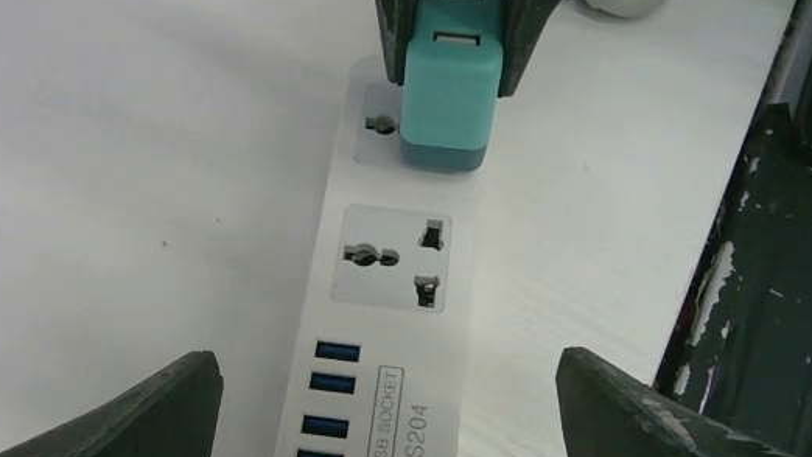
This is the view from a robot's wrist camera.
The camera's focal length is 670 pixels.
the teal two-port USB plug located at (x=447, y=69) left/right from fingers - right 0.6 inches
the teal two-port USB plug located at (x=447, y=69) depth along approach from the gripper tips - 3.0 inches
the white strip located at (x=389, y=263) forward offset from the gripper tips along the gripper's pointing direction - 2.2 inches
